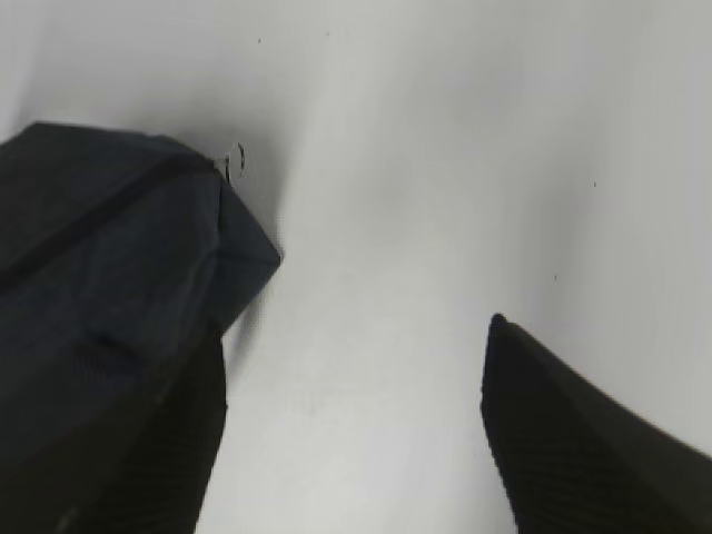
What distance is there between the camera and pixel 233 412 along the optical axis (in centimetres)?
38.5

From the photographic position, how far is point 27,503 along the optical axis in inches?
2.42

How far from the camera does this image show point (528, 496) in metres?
0.097

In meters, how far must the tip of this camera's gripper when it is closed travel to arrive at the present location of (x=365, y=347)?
0.263

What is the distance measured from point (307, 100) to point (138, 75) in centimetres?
12.3

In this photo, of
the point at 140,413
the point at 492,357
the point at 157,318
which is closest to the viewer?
the point at 140,413

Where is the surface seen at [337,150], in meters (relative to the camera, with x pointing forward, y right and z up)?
(0.385, -0.015, 0.068)

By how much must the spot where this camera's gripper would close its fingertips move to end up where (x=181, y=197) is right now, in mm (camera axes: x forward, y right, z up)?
(213, -107, 56)

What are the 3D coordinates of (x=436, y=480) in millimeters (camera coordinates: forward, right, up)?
(375, 53, -159)

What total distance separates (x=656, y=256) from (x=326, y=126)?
242 millimetres

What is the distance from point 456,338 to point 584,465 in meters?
0.305

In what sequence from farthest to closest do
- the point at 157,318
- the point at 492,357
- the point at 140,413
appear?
the point at 157,318 → the point at 492,357 → the point at 140,413

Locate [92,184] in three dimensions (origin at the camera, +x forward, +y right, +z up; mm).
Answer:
(334, -161, 38)

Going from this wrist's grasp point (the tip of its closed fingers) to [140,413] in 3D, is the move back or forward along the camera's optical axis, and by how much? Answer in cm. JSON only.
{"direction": "back", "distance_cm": 3.8}

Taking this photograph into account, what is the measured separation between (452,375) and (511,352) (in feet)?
0.932

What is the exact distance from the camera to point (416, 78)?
1.257ft

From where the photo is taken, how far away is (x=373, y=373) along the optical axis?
0.379 metres

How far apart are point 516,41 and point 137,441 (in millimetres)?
374

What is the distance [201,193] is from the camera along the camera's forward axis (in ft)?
1.114

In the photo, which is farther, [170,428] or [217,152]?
[217,152]

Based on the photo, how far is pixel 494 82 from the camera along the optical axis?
14.95 inches

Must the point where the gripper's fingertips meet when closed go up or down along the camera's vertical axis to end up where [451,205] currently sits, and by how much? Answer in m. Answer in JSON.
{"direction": "up", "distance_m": 0.054}

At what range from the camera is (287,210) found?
38.6 centimetres

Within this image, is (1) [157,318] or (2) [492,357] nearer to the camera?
(2) [492,357]

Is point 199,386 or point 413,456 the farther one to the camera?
point 413,456

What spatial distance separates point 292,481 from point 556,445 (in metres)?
0.334

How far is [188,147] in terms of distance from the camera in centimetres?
39.0
